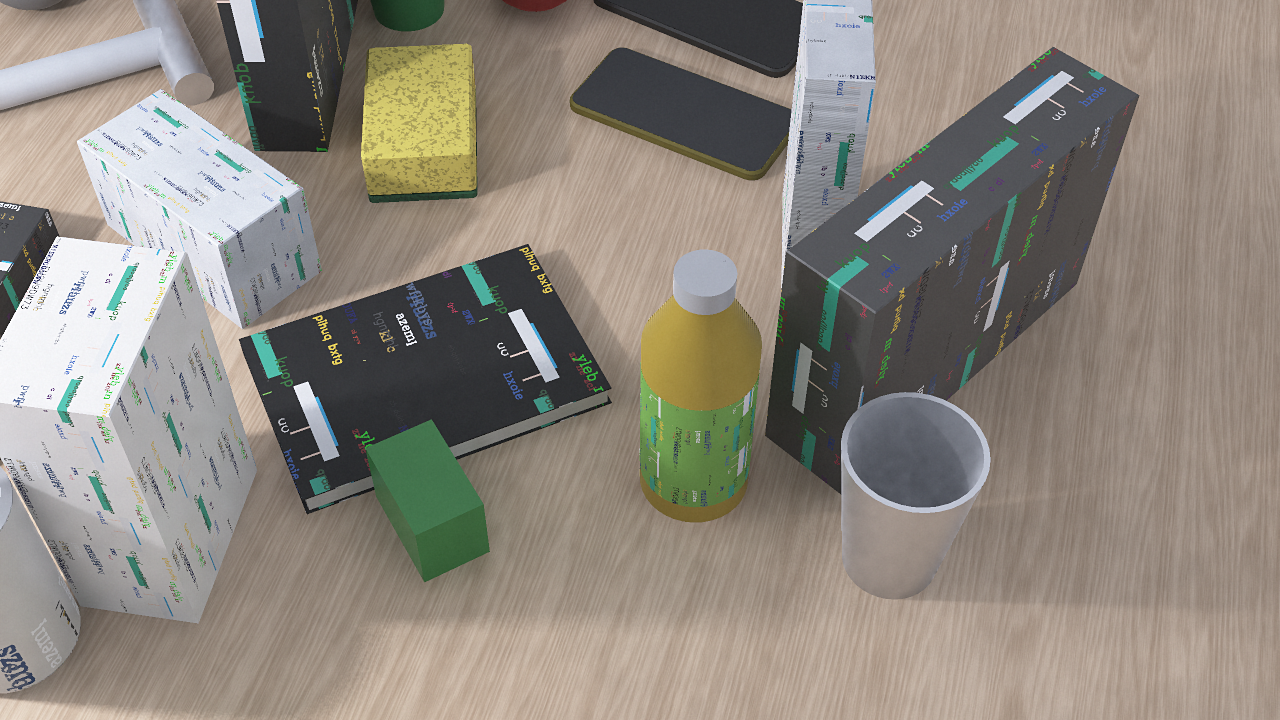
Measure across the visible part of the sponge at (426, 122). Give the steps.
Real size ≈ 7.0 cm
Opposite edges: (363, 124), (475, 121)
Size in the image = √((475 - 363)² + (124 - 121)²) = 112 px
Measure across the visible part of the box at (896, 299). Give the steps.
Real size ≈ 26.0 cm
Opposite edges: (767, 413), (1132, 92)
Size in the image = √((1132 - 767)² + (413 - 92)²) = 486 px
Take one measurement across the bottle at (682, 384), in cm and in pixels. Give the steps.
Real size ≈ 5.8 cm
Opposite edges: (640, 383), (757, 388)
Size in the image = √((757 - 640)² + (388 - 383)²) = 117 px
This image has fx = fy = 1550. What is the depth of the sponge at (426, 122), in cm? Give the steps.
Depth = focal length × real size / size in the image = 1550 × 7.0 / 112 = 96.9 cm
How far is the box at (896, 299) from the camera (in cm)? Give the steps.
Depth = focal length × real size / size in the image = 1550 × 26.0 / 486 = 82.9 cm
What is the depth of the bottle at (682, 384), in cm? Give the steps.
Depth = focal length × real size / size in the image = 1550 × 5.8 / 117 = 76.8 cm
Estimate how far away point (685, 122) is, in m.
1.030
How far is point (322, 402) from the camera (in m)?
0.872
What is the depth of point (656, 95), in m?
1.046
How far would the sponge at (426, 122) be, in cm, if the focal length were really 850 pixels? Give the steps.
Depth = focal length × real size / size in the image = 850 × 7.0 / 112 = 53.1 cm
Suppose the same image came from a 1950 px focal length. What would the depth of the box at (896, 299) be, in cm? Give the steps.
Depth = focal length × real size / size in the image = 1950 × 26.0 / 486 = 104.3 cm
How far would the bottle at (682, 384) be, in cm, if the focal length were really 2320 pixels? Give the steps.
Depth = focal length × real size / size in the image = 2320 × 5.8 / 117 = 115.0 cm
